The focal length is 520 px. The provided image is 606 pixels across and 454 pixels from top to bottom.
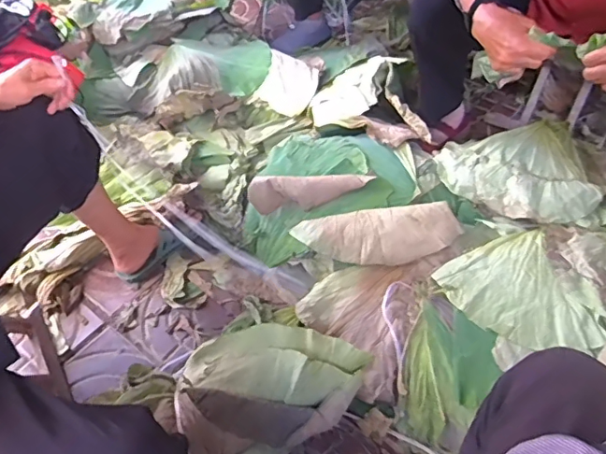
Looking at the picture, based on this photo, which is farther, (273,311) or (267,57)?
(267,57)

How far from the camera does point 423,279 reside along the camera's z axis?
3.324 feet

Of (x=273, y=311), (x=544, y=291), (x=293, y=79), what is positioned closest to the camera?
(x=544, y=291)

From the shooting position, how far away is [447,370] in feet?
2.920

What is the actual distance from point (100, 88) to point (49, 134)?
0.645 metres

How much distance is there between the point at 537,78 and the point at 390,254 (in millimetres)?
750

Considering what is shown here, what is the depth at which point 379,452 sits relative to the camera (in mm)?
871

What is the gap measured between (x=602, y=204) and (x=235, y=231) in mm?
763

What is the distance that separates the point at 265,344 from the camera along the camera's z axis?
82.2 centimetres

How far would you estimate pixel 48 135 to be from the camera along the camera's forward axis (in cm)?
88.2

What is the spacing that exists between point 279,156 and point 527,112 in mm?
699

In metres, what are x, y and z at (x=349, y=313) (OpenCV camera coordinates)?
(0.089, 0.167, 1.005)

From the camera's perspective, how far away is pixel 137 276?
1124 mm

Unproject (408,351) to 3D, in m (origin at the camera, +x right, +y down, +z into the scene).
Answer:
(0.189, 0.225, 0.939)

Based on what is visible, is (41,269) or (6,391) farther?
(41,269)

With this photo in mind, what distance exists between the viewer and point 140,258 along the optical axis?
3.542 feet

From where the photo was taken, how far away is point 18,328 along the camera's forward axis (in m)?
1.014

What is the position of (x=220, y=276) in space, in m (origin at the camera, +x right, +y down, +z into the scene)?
(-0.173, 0.104, 1.089)

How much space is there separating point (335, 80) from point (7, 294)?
36.05 inches

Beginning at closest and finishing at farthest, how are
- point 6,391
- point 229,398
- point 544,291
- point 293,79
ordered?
point 6,391, point 229,398, point 544,291, point 293,79

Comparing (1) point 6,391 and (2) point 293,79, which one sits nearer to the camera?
(1) point 6,391

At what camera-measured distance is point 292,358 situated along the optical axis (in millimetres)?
779

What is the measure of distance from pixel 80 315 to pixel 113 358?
0.138m
